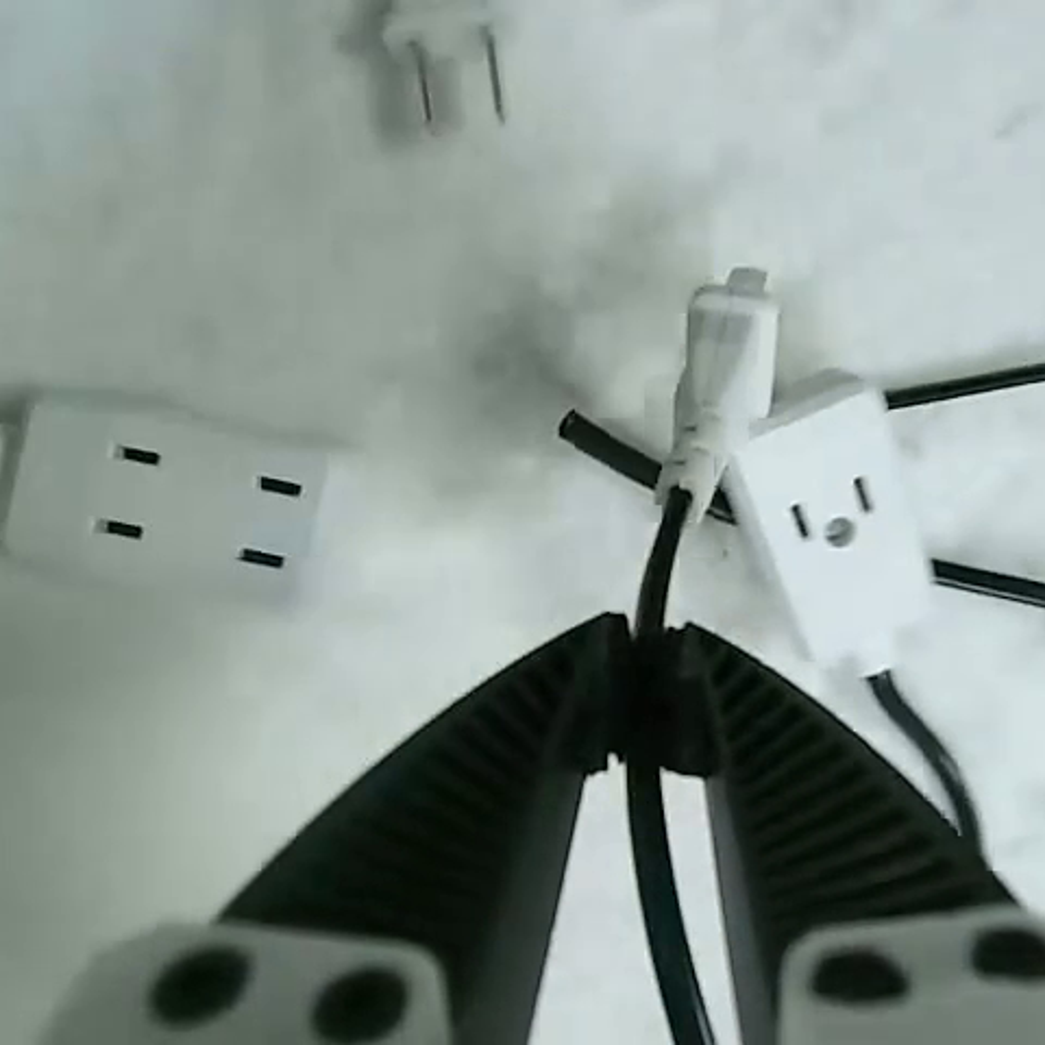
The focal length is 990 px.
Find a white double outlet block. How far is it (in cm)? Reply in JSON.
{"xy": [168, 497], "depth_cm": 16.6}
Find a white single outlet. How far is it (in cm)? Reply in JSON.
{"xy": [837, 521], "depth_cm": 18.3}
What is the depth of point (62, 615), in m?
0.172
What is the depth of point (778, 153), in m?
0.200
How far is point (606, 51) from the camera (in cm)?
19.2
